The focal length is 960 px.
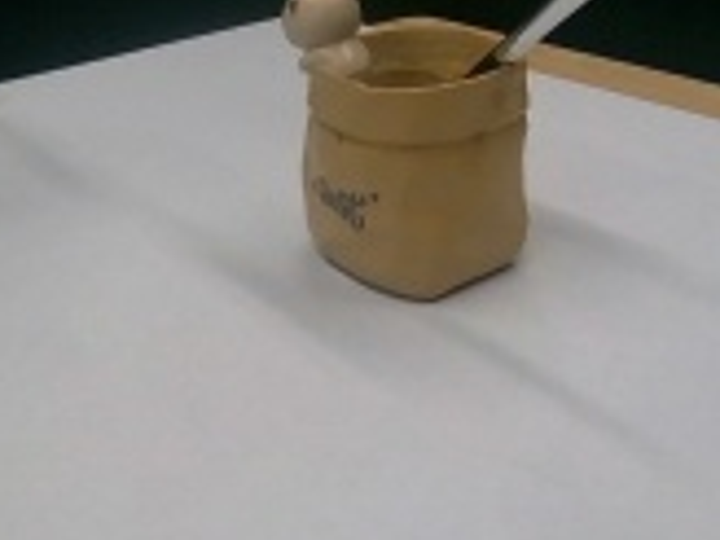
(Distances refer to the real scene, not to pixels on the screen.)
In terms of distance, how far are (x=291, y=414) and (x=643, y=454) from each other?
3.86 inches

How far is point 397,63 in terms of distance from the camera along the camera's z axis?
0.358 m

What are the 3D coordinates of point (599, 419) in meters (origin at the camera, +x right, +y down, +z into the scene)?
(0.066, 0.042, 0.269)

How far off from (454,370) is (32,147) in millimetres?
300

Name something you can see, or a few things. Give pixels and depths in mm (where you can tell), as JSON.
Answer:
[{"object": "dark pen", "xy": [559, 10]}, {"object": "tan sack-shaped holder", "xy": [414, 169], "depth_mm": 310}]

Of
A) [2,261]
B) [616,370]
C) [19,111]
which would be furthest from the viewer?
[19,111]

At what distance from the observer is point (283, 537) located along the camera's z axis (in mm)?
234

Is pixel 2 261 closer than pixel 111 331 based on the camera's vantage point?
No

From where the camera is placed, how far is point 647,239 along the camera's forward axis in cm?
36.4

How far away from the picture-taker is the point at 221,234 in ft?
1.283

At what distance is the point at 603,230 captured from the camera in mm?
374

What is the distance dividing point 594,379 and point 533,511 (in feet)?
0.200

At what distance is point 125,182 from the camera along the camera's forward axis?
0.445m

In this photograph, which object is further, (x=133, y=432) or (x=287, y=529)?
(x=133, y=432)

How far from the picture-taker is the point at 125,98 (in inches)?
21.96

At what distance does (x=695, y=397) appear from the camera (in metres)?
0.276

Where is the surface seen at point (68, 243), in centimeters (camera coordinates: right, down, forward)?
(-12.1, -1.1, 39.0)

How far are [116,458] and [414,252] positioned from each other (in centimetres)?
12.0
